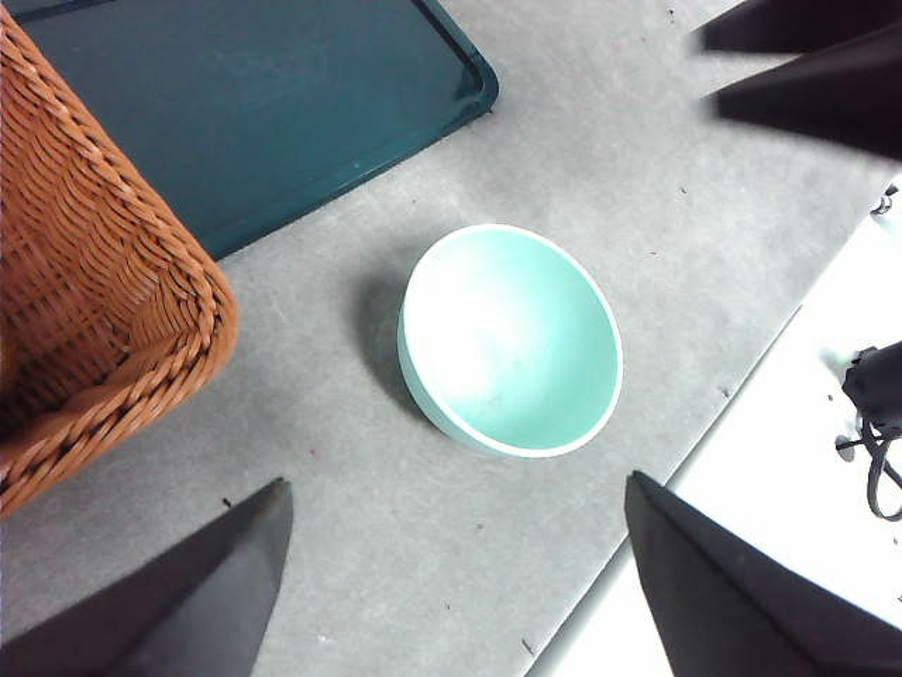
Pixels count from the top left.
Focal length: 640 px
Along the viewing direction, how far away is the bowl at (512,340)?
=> 0.376 m
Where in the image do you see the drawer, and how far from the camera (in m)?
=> Not in this picture
